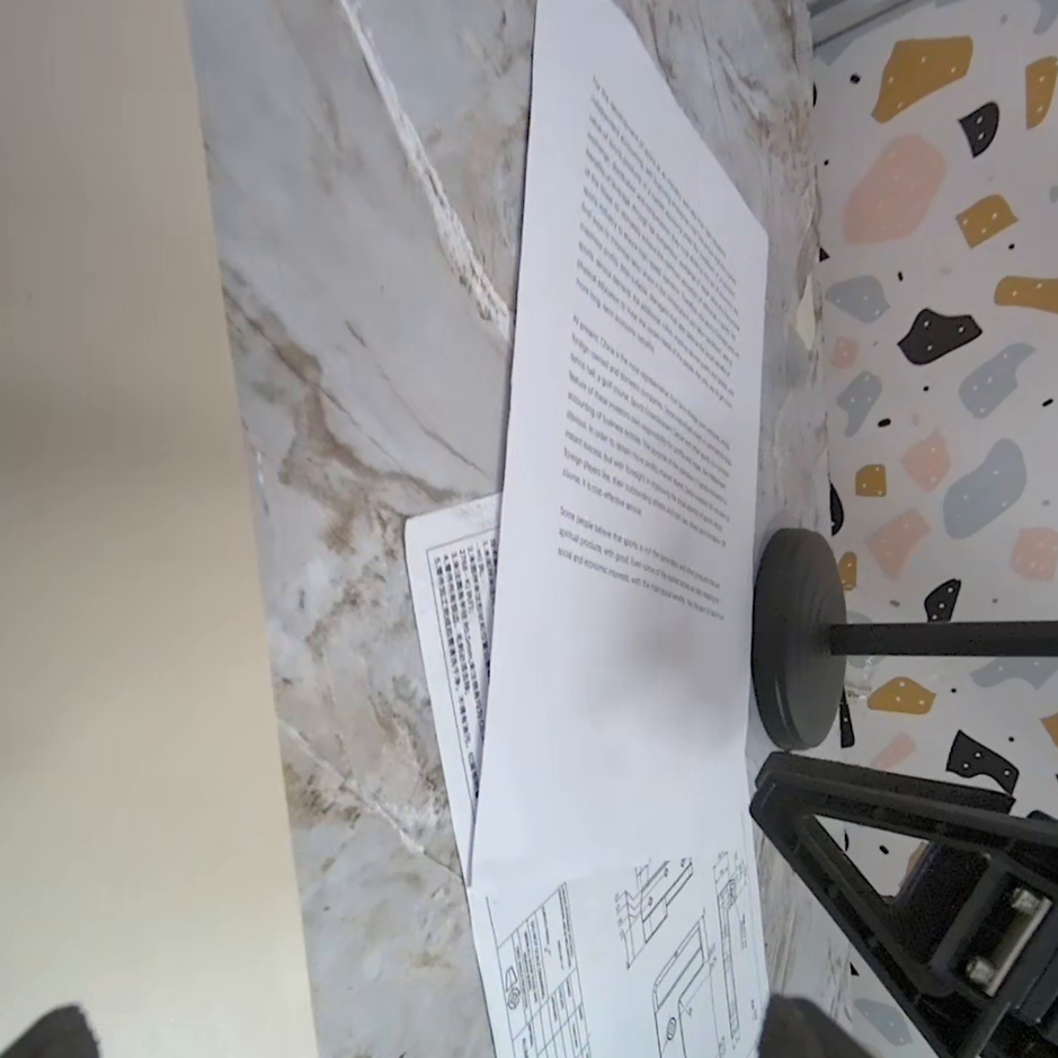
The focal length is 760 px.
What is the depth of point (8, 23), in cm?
12.9
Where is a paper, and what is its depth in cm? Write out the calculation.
Pixel: (615, 781)
Edge pixels: (604, 868), (666, 87)
Apparent size = sqrt((666 - 604)**2 + (868 - 87)**2) = 783 px
True size ~ 29.2 cm
Distance from the camera = focal length * true size / apparent size = 760 * 29.2 / 783 = 28.3 cm
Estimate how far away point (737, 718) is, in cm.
36.6
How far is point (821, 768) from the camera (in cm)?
22.3
